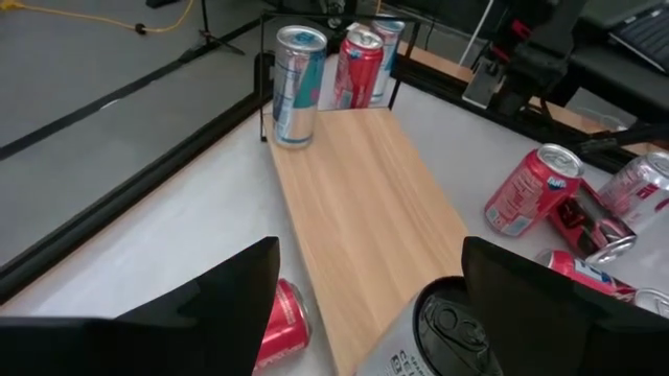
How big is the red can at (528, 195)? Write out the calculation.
Actual size ≈ 12.8 cm
Edge pixels: (495, 228), (572, 152)
Size in pixels = sqrt((572 - 495)^2 + (228 - 152)^2) = 108 px
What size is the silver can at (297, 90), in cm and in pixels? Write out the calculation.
Actual size ≈ 13.9 cm
Edge pixels: (294, 148), (302, 26)
Size in pixels = sqrt((302 - 294)^2 + (148 - 26)^2) = 122 px
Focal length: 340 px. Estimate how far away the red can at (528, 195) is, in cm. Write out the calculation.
Depth = focal length * actual size / size in pixels = 340 * 12.8 / 108 = 40.3 cm
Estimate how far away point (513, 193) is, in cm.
41.7
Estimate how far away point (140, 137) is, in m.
1.62
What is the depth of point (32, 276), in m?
0.32
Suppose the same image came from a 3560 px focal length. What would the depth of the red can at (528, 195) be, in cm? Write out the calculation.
Depth = focal length * actual size / size in pixels = 3560 * 12.8 / 108 = 421.9 cm
